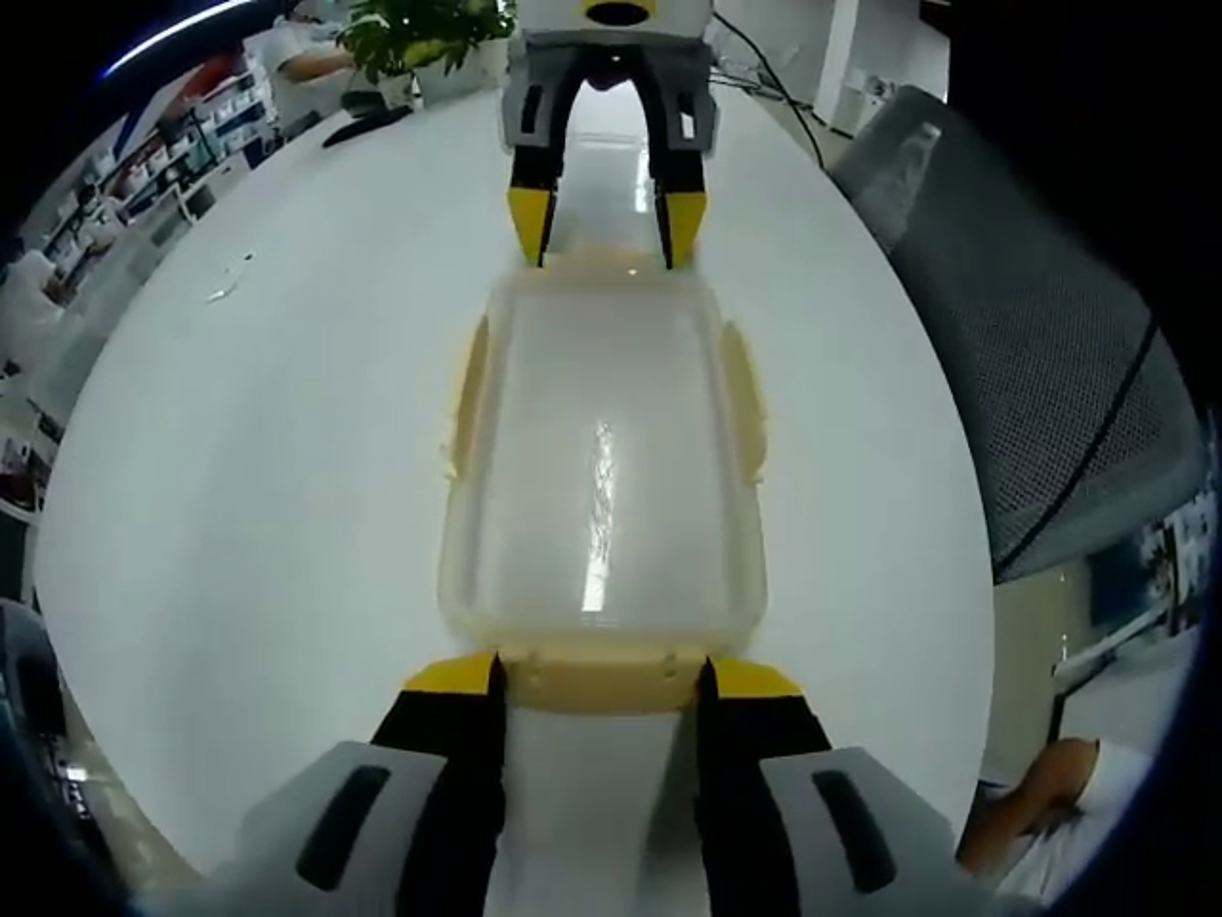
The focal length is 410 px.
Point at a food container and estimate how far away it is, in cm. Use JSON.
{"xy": [604, 549], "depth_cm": 13.4}
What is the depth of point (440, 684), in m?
0.084
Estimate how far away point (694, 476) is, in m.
0.146
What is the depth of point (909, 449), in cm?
15.6
